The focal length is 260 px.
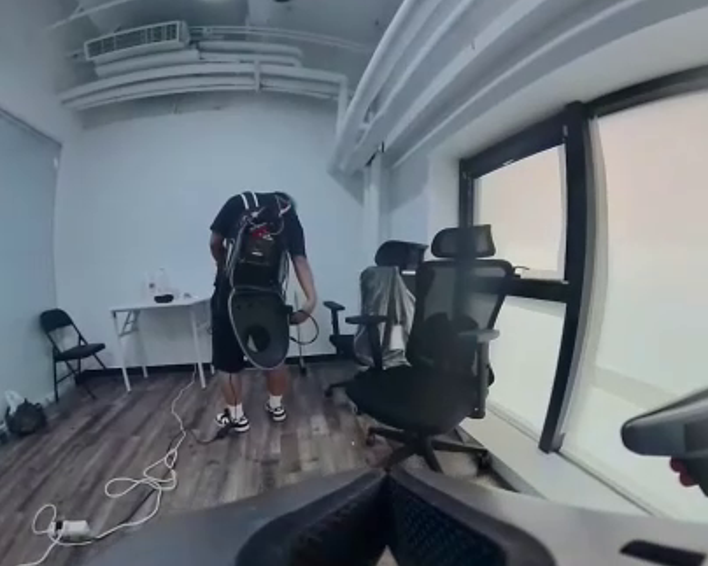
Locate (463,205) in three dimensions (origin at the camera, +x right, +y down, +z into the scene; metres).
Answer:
(0.765, -0.573, 1.802)

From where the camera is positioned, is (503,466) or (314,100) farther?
(314,100)

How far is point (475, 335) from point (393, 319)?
2.752ft

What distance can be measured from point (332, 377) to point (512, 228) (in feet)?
6.269

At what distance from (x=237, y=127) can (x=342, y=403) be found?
2769mm

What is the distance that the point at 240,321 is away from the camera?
1.387m

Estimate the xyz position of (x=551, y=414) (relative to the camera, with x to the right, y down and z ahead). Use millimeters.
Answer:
(952, 603, 960)

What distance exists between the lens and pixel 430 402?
91.5 cm

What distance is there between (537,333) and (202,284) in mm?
2756

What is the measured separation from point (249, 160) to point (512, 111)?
228.1 cm

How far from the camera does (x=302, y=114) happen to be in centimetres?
261.4

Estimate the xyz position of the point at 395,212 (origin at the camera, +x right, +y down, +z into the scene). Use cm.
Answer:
(35.8, -63.3, 235.6)

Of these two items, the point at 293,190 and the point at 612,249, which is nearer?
the point at 612,249

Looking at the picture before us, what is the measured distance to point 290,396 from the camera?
1.938 meters

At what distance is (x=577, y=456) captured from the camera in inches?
33.28

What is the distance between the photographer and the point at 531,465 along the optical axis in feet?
2.879

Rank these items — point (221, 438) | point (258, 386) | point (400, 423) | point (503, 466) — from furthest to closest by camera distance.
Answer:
point (258, 386)
point (221, 438)
point (503, 466)
point (400, 423)

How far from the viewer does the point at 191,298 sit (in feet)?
7.223

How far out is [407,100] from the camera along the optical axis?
1470 mm

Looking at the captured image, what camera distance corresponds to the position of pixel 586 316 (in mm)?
917

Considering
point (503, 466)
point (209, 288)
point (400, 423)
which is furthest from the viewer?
point (209, 288)

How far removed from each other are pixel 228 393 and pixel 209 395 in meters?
0.695

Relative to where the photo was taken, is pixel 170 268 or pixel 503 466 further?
pixel 170 268
